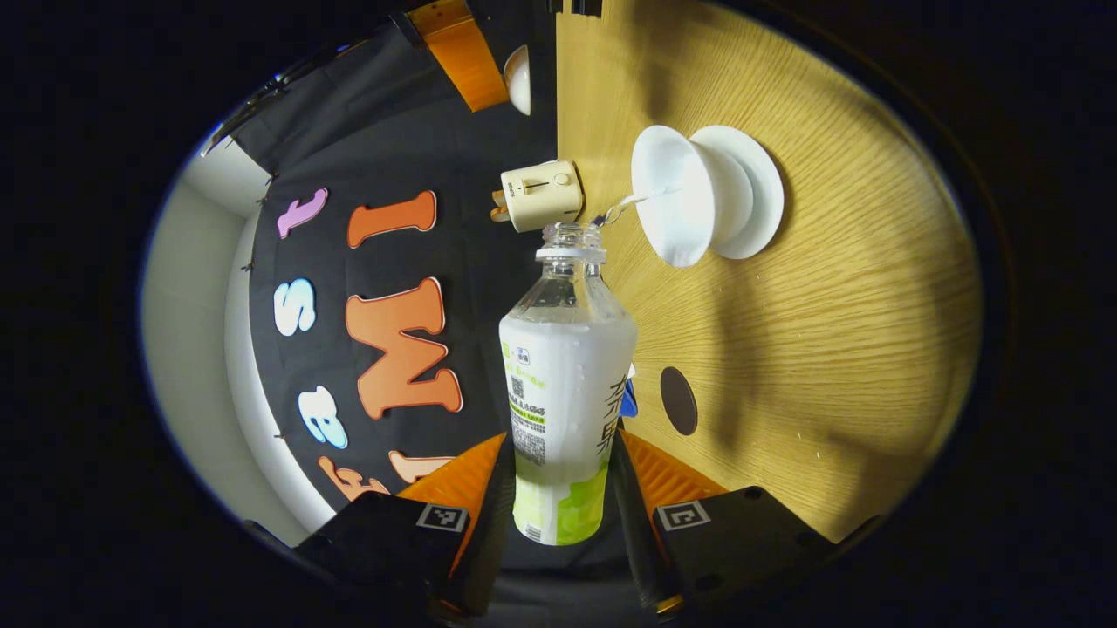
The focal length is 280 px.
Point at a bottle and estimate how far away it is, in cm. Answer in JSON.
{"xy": [565, 384], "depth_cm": 9.2}
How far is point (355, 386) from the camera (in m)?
0.583
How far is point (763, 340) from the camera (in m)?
0.130
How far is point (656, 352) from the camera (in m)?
0.322
